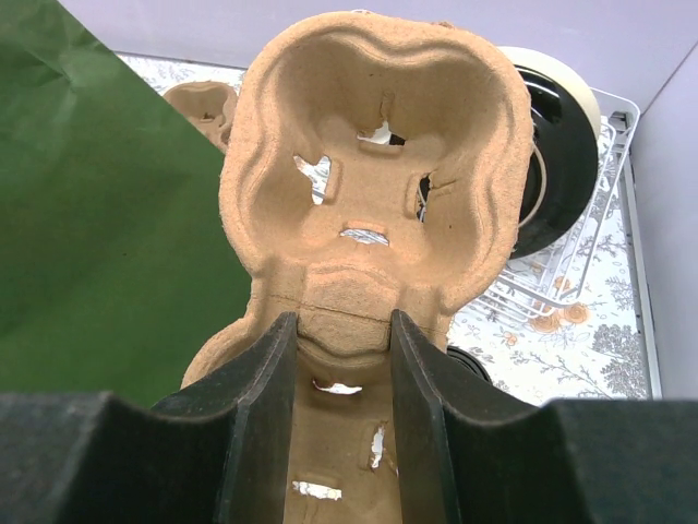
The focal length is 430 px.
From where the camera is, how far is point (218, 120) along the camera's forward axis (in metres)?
0.614

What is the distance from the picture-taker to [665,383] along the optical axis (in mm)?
479

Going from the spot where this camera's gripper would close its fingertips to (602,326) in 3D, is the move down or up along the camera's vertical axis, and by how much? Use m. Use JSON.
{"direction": "down", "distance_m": 0.053}

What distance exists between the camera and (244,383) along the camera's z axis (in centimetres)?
8.4

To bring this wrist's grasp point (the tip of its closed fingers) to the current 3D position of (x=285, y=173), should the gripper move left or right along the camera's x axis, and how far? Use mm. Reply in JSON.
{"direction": "left", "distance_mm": 22}

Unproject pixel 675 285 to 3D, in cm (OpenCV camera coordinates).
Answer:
(39.5, 2.3, 51.3)

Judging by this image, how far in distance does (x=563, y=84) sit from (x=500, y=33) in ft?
0.826

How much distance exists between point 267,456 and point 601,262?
1.897ft

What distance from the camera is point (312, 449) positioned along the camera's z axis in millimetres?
178

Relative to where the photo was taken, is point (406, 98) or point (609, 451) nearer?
point (609, 451)

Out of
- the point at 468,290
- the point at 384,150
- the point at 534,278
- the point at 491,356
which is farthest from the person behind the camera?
the point at 534,278

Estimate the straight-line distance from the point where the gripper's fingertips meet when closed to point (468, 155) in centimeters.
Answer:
7.7

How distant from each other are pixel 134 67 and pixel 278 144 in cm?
72.4

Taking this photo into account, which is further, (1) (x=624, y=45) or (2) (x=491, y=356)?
(1) (x=624, y=45)

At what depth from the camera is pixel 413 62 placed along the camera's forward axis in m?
0.151

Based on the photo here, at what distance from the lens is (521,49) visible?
425mm

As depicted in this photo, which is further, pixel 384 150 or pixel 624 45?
pixel 624 45

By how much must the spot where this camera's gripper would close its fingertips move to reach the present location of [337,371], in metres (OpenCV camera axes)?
(-0.003, 0.017, -0.002)

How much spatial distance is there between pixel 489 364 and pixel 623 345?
6.45 inches

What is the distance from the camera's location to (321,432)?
17.8cm

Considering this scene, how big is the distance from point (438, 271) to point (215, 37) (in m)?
0.706

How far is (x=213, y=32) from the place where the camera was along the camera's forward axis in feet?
2.267

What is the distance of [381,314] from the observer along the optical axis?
14.4cm

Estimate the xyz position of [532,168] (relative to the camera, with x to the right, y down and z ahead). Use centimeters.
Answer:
(18.1, -9.7, 42.0)

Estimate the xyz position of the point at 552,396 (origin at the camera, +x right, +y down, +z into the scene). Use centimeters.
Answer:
(22.4, 14.3, 47.0)

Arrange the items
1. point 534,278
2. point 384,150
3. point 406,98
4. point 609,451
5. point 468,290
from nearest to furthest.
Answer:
point 609,451 → point 468,290 → point 406,98 → point 384,150 → point 534,278

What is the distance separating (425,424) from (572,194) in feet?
1.393
